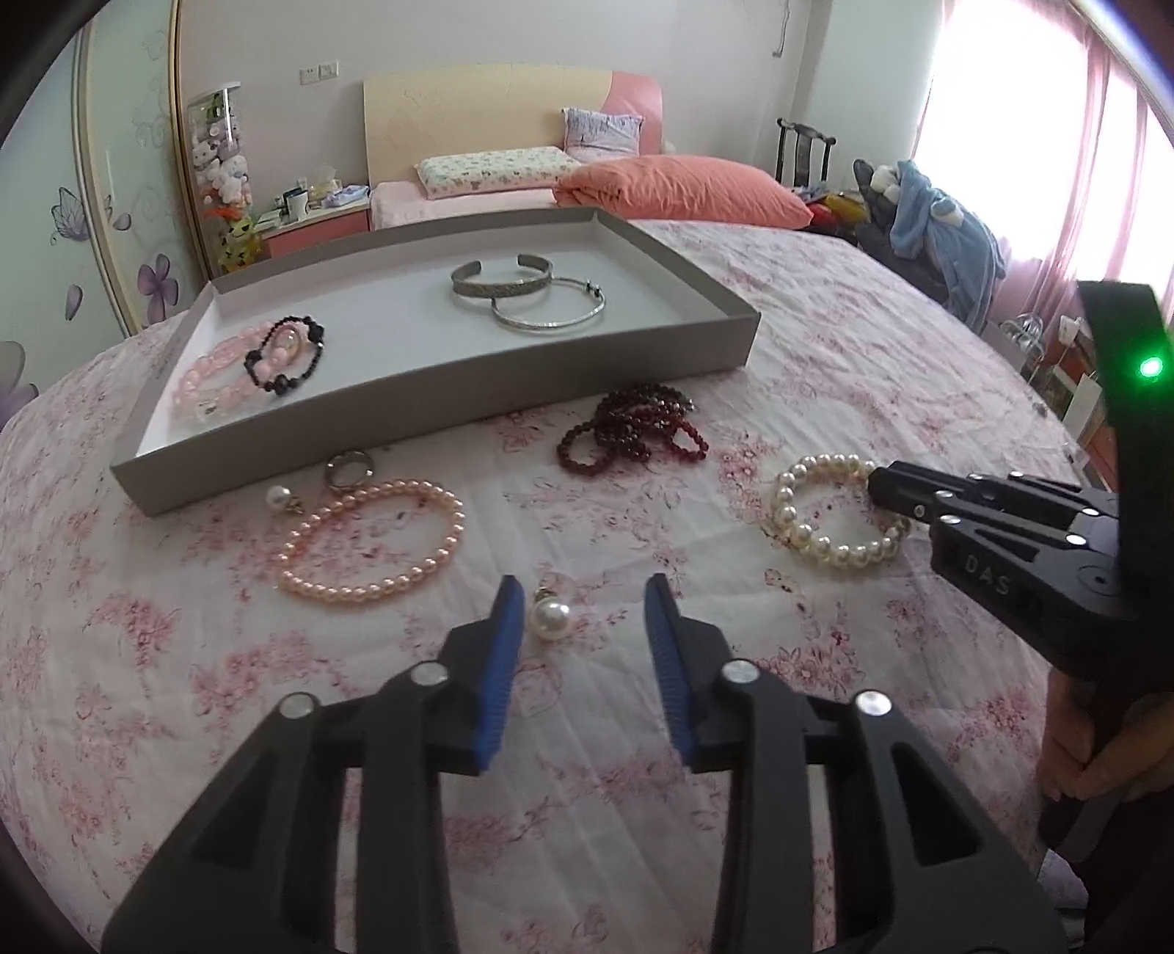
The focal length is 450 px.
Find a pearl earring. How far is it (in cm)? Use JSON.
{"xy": [552, 621], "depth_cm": 13.0}
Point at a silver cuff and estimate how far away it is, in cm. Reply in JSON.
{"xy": [470, 289], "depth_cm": 25.5}
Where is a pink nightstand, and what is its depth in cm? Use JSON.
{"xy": [320, 227], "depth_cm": 135.8}
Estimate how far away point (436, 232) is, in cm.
29.6
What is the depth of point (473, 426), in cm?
18.9
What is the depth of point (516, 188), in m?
1.483
